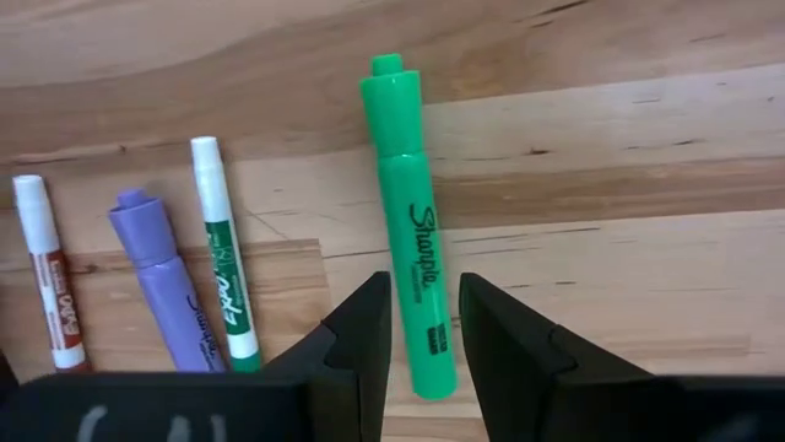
Which would survive longer if the image were gradually cropped from the right: the green marker located at [411, 233] or the green label located at [222, 263]?
the green label
Would it be wrong to deny that the green marker located at [411, 233] is to the left of the purple marker located at [166, 283], from the camera's perspective?
no
Should a stitched panorama frame go on the right or left edge to reveal more space on the side of the gripper opposite the purple marker located at [166, 283]?
right
